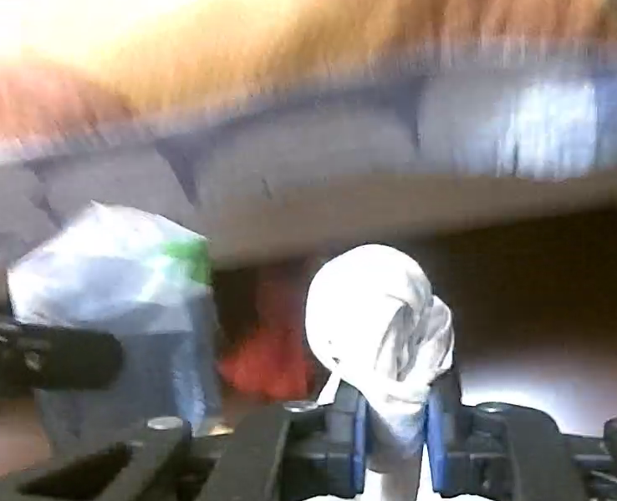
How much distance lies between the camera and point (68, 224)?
0.419 meters

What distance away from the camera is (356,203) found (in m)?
0.389

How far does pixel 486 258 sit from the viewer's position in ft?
1.896

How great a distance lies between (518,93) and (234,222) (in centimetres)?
20.6

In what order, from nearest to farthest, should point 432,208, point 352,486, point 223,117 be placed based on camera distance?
point 352,486 → point 223,117 → point 432,208

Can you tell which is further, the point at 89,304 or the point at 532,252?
the point at 532,252

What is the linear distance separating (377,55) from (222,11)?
0.248 feet

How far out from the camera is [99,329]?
0.210 meters

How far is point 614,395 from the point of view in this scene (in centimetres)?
47.1

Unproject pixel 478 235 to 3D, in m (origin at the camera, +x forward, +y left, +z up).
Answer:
(0.593, -0.165, 0.015)

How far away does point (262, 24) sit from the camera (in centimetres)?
27.4

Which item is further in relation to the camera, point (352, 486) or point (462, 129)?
point (462, 129)

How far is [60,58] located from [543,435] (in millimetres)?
303

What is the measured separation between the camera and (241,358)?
0.613 meters

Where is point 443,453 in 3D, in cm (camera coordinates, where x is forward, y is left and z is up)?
(9.7, -2.1, -3.3)

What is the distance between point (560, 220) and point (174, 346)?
17.85 inches

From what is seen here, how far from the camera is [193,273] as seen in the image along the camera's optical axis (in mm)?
232

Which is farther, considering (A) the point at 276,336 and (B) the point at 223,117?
(A) the point at 276,336

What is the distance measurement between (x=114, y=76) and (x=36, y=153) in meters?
0.085

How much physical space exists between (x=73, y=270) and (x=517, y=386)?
0.412 metres

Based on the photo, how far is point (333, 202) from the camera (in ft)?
1.280

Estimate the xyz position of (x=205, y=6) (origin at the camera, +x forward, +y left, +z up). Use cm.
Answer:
(27.7, 5.1, 11.4)

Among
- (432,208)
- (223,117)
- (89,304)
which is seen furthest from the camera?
(432,208)
